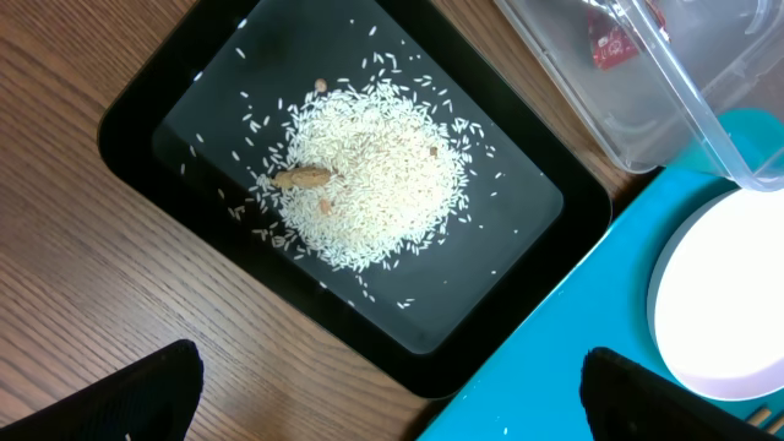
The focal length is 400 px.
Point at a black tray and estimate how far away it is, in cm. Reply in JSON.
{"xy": [502, 263], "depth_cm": 29.9}
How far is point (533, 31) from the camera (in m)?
0.261
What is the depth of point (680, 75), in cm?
17.6
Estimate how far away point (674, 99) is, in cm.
19.1
